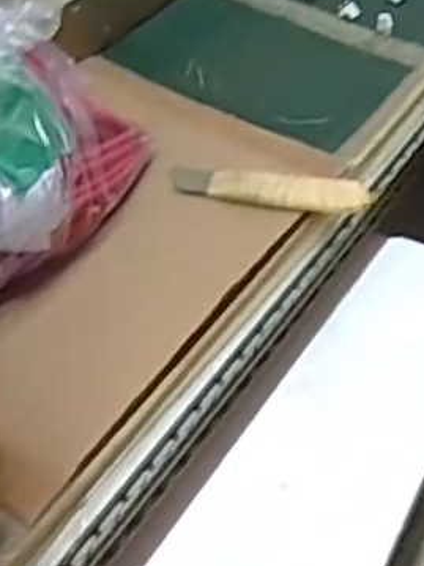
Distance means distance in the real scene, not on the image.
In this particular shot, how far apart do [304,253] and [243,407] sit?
0.292 ft

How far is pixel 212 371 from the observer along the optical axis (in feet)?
1.432

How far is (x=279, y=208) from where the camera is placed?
1.618 ft

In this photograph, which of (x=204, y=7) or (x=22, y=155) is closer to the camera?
(x=22, y=155)

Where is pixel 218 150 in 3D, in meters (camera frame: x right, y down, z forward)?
(0.004, -0.077, 0.536)

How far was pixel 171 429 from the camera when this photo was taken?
0.415 meters

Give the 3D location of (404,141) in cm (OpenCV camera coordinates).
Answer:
(12.0, -8.8, 56.9)

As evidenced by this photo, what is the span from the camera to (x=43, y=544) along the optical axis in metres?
0.364

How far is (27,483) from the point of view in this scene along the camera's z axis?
377 mm

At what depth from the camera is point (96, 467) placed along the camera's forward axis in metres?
0.388

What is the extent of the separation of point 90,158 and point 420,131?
228 millimetres

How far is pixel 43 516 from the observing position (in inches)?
14.44

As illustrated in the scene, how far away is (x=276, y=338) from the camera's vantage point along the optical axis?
1.596ft

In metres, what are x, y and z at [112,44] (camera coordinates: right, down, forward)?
(-0.064, -0.154, 0.607)

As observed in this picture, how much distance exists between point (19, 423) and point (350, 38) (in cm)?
37.5

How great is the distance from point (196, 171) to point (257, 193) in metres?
0.042

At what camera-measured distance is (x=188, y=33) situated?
0.634 meters

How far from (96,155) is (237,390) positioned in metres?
0.139

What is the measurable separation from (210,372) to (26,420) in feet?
0.293
